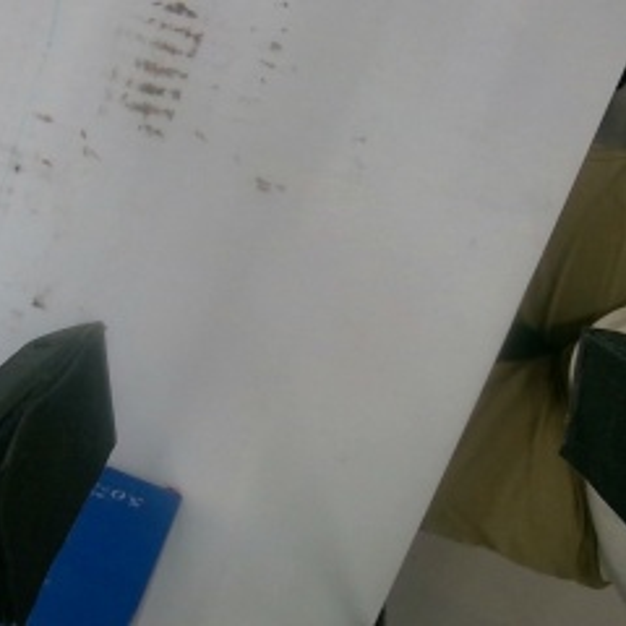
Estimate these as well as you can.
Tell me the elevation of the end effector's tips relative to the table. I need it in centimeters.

21.2 centimeters

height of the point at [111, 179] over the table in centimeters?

0.0 centimeters

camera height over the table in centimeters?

32.4 centimeters

